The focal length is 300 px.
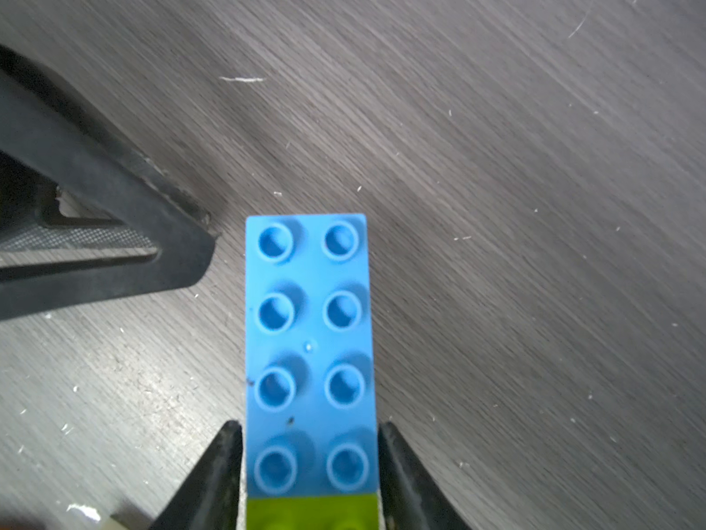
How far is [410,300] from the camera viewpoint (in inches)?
6.00

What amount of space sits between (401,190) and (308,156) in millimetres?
51

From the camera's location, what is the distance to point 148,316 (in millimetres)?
135

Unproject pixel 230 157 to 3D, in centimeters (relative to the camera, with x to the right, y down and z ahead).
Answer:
(-6.3, -5.1, 14.7)

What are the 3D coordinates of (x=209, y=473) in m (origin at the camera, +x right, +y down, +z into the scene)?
(-0.034, 0.045, 0.066)

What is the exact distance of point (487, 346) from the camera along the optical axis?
0.15 metres

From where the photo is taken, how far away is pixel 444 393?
15.0 cm

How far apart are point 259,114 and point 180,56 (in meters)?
0.05

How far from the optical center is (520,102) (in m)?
0.17

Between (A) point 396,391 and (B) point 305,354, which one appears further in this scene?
(A) point 396,391

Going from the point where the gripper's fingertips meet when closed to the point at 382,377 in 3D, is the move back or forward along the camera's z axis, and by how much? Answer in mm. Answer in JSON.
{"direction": "forward", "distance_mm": 53}

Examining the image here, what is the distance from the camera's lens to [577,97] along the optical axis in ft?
0.57

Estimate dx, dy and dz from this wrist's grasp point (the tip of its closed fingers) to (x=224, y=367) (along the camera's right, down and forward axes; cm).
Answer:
(-5.8, -0.5, 4.4)

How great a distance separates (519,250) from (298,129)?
128mm

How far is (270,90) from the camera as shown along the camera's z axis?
153 mm

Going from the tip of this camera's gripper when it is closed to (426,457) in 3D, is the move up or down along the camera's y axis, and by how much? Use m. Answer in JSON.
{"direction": "down", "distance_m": 0.035}

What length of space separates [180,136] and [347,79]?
92 mm

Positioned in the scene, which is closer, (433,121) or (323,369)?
(323,369)

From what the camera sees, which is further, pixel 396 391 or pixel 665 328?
pixel 665 328

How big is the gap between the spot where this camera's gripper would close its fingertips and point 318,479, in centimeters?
2.3

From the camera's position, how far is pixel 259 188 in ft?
0.48

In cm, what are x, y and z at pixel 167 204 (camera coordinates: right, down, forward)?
(-5.0, -1.5, 7.5)

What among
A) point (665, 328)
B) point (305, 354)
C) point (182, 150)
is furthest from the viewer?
point (665, 328)

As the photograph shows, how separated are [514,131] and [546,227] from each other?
0.05 metres

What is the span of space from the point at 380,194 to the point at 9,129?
0.432ft

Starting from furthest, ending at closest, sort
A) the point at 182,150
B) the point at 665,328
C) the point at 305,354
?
the point at 665,328 → the point at 182,150 → the point at 305,354

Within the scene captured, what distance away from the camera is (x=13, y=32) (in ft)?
0.45
